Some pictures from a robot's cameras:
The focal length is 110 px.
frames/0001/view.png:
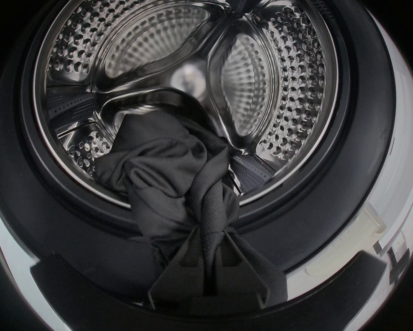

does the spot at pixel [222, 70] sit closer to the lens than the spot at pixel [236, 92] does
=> Yes
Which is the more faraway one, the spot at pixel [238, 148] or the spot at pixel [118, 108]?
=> The spot at pixel [238, 148]
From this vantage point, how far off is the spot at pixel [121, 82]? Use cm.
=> About 18.1 centimetres
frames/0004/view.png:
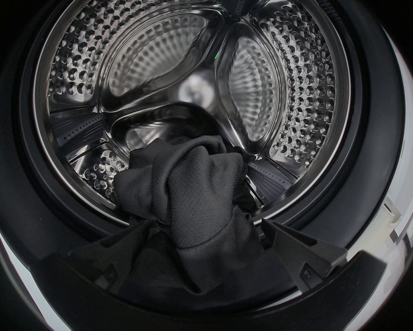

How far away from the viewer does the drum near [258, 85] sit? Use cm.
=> About 24.9 centimetres
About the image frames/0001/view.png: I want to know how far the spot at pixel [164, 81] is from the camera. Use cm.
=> About 18.5 centimetres
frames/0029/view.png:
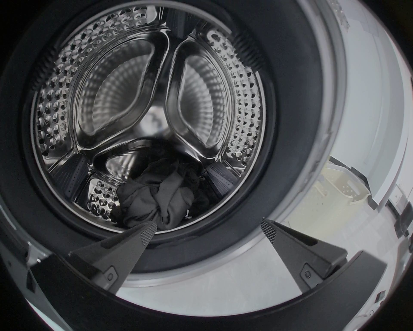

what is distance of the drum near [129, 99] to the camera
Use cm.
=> About 21.2 centimetres
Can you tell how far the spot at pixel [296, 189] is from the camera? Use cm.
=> About 10.9 centimetres
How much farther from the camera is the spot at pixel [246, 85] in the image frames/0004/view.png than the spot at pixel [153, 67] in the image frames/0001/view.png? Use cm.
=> 6.9 centimetres
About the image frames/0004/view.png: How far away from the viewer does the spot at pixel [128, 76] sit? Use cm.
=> About 19.0 centimetres
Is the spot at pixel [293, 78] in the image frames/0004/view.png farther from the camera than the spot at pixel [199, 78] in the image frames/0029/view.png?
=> No
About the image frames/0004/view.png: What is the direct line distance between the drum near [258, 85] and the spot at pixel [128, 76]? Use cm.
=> About 33.6 centimetres
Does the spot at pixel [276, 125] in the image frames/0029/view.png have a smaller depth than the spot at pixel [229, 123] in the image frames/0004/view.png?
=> Yes
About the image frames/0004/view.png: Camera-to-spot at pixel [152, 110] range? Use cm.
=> About 21.4 centimetres
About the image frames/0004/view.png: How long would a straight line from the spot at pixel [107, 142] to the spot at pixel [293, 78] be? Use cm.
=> About 50.0 centimetres
